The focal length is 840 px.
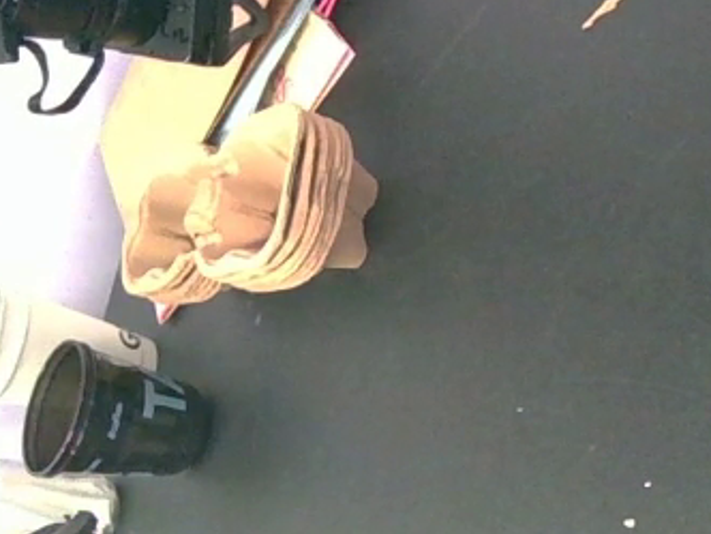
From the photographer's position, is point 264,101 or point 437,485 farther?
point 264,101

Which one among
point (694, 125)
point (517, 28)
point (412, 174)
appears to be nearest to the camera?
point (694, 125)

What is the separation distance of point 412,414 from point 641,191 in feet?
0.559

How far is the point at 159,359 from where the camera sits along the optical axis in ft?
2.326

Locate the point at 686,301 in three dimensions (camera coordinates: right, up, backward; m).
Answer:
(0.139, -0.014, -0.337)

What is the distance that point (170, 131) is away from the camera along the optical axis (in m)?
0.755

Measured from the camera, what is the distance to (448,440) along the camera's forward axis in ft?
1.386

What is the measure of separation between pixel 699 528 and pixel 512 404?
0.371 ft

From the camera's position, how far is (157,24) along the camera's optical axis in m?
0.527

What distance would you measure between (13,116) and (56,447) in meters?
0.413

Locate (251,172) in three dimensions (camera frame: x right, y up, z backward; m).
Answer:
(-0.064, 0.060, -0.549)

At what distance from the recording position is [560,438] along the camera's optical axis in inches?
14.50

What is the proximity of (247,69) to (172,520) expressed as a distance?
33.8 cm

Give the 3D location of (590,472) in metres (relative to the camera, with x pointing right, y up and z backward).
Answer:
(0.101, -0.089, -0.350)

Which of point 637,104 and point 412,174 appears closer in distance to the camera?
point 637,104

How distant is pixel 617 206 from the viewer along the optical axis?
14.96 inches

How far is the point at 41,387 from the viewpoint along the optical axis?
603 mm

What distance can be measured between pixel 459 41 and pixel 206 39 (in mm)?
159

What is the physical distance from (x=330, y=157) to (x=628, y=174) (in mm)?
177

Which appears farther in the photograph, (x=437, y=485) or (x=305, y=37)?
(x=305, y=37)

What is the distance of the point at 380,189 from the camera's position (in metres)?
0.535

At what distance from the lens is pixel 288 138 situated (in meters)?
0.511

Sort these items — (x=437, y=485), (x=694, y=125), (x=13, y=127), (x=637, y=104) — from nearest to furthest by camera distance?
(x=694, y=125), (x=637, y=104), (x=437, y=485), (x=13, y=127)
